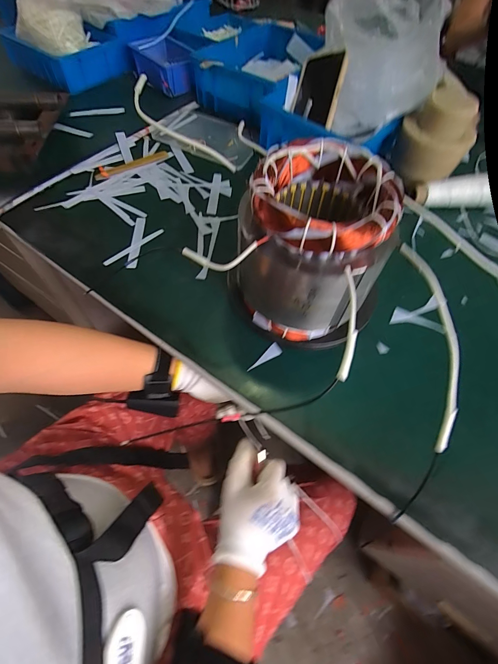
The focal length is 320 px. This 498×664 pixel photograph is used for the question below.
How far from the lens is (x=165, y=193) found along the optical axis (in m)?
0.520

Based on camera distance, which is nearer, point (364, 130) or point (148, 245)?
point (148, 245)

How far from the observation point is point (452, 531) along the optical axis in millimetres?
296

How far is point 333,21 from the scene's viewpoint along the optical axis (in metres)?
0.543

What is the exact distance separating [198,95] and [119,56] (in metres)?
0.186

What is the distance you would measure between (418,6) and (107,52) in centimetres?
57.3

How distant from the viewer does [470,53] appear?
103.5cm

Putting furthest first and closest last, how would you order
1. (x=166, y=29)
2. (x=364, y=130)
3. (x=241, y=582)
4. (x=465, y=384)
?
(x=166, y=29) → (x=364, y=130) → (x=465, y=384) → (x=241, y=582)

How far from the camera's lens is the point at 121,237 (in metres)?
0.458

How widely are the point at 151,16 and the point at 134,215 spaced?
19.77 inches

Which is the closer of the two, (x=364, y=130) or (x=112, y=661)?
(x=112, y=661)

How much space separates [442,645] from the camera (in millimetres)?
789

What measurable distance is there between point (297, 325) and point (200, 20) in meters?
0.875

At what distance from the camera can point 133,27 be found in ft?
2.160

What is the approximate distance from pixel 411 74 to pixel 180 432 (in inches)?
33.77

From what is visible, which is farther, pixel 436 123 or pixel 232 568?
pixel 436 123

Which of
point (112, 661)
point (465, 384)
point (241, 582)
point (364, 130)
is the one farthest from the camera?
point (364, 130)

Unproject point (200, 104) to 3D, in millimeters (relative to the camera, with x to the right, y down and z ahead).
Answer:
(-99, -466, 652)

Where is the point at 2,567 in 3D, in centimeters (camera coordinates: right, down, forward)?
(-14.4, 13.7, 18.5)

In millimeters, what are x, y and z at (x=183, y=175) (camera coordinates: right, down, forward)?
(-111, -265, 540)

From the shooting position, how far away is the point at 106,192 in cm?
50.9

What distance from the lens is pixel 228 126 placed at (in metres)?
0.623

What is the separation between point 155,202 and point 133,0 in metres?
0.456
